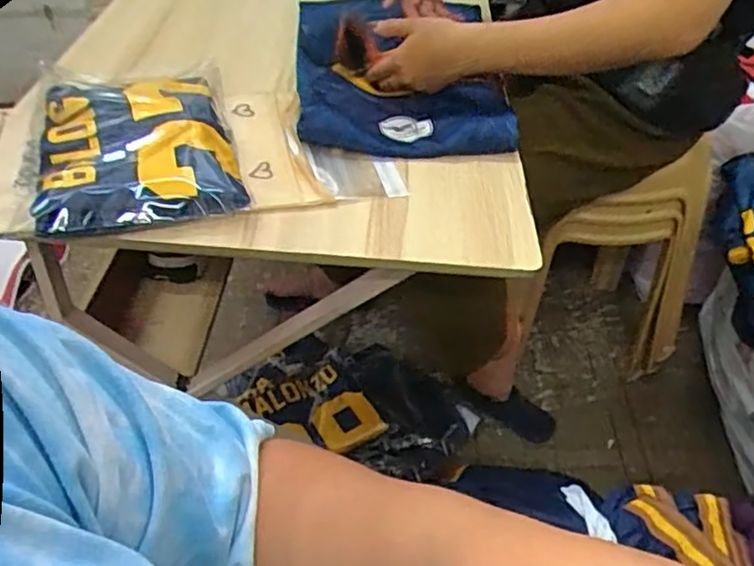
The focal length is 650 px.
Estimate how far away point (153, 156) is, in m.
0.660
